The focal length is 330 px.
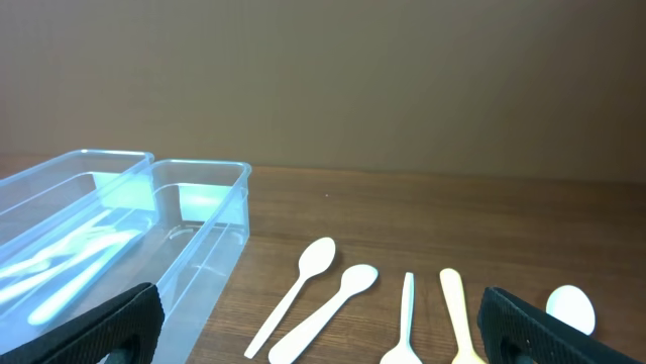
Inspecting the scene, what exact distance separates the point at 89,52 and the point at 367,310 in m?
0.655

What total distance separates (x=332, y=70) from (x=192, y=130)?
0.301 meters

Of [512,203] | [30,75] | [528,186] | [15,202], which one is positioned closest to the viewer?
[15,202]

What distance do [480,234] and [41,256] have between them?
557 mm

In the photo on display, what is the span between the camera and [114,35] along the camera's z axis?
1.890 ft

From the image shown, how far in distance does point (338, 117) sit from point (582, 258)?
40.8cm

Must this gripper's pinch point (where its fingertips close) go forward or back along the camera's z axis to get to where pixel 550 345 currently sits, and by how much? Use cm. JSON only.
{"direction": "back", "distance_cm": 2.8}

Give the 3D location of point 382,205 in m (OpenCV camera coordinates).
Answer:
(0.097, 0.039, 0.512)

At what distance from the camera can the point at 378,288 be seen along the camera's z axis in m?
0.352

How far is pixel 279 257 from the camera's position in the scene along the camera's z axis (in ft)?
1.312

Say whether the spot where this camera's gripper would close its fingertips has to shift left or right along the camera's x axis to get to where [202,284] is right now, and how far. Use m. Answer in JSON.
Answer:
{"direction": "left", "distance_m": 0.107}

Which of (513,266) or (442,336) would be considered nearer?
(442,336)

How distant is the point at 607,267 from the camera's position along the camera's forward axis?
15.09 inches

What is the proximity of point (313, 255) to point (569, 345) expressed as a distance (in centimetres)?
33.4

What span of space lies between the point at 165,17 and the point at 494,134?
0.603 m

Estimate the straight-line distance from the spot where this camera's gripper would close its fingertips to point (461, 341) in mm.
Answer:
260

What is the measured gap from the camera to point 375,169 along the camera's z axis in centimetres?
63.4

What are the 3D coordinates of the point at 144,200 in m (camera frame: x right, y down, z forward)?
(-0.237, 0.027, 0.440)

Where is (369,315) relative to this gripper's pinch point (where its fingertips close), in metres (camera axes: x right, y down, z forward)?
(0.049, 0.097, 0.225)

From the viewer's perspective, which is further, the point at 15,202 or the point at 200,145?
the point at 200,145

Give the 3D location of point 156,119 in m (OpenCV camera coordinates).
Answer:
(-0.322, -0.120, 0.643)

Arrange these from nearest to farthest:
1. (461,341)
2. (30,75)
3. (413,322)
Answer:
1. (461,341)
2. (413,322)
3. (30,75)

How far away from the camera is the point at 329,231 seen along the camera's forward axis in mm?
452

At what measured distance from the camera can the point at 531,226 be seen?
46.0cm

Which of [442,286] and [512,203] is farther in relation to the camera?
[512,203]

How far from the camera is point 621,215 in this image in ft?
1.591

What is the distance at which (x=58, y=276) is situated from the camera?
0.364m
